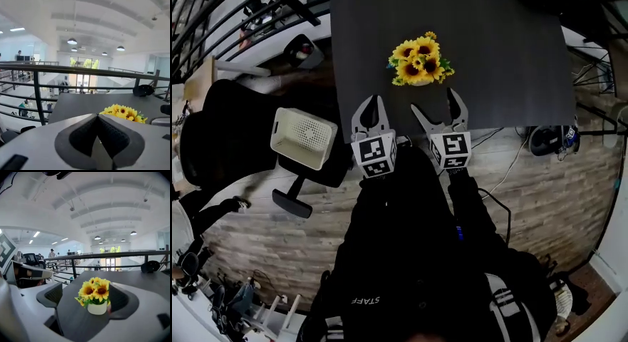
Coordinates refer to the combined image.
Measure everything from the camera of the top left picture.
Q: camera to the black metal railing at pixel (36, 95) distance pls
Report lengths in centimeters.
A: around 85.3 cm
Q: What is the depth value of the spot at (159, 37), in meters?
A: around 2.442 m
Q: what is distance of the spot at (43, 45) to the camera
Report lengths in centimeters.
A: around 433.6 cm
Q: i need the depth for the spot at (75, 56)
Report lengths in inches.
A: around 250.1 in
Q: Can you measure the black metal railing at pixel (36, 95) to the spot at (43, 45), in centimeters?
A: around 492.7 cm
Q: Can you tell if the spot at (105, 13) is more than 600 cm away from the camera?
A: no
